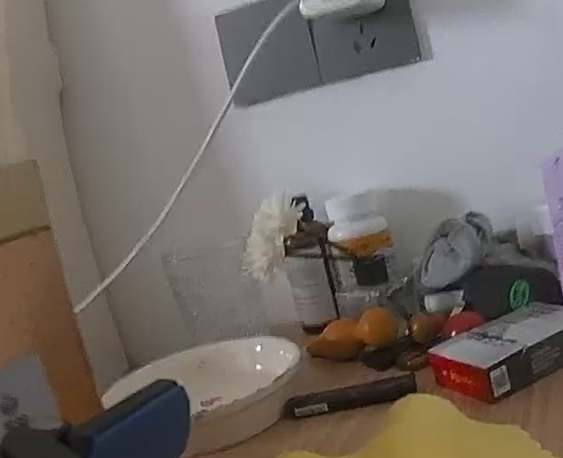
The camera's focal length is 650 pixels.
Give the depth of the pill bottle relative to the camera. In inches, please. A rough figure will do.
20 inches

